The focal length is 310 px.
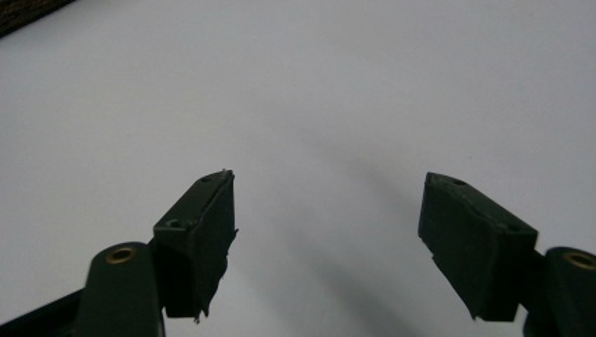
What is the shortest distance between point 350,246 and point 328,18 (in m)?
0.197

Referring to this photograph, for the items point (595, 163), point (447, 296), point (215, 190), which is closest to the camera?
point (215, 190)

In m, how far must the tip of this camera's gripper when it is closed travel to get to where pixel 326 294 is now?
0.065

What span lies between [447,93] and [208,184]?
18.1cm

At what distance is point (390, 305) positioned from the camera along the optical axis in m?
0.142

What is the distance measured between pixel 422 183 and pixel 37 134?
0.887 ft

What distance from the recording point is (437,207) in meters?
0.092

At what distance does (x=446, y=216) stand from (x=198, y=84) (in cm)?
20.4

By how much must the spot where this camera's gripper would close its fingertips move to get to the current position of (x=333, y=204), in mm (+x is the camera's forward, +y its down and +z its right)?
(60, 14, 12)

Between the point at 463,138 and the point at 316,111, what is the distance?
0.093 meters

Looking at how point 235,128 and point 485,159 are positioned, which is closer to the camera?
point 485,159

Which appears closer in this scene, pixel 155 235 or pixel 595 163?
pixel 155 235

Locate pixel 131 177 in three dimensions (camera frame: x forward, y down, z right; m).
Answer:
(0.196, 0.006, -0.107)

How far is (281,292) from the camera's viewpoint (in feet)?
0.492

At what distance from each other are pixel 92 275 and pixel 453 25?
0.915ft

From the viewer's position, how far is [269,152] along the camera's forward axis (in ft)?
0.639

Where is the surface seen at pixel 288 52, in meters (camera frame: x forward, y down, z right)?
(0.243, -0.092, -0.007)

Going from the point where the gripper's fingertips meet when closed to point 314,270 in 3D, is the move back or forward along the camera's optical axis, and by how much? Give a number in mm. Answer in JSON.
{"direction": "forward", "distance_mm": 42}

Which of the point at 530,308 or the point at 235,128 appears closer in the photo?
the point at 530,308

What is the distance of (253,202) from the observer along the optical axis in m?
0.177

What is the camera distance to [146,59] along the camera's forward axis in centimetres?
25.7

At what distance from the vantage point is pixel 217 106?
221 mm

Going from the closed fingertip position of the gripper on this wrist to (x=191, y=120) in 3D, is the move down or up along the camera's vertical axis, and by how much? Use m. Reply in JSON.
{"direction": "up", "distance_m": 0.041}

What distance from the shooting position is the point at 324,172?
0.184 m

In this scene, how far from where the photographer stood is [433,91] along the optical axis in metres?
0.208

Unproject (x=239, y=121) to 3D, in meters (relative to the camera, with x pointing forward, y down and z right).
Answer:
(0.211, -0.032, -0.040)

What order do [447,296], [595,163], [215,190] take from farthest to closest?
[595,163]
[447,296]
[215,190]
